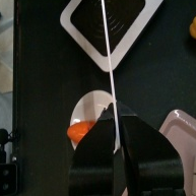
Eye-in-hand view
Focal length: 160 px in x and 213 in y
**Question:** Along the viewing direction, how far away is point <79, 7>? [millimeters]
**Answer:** 411 mm.

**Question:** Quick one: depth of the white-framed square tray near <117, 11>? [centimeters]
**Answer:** 37.1 cm.

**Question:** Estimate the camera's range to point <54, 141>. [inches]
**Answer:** 13.9 in.

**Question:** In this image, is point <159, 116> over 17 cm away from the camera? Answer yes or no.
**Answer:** Yes.

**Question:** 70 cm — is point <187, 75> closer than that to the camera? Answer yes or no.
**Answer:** Yes.

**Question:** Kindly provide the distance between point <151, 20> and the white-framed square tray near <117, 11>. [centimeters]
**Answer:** 8.1 cm.

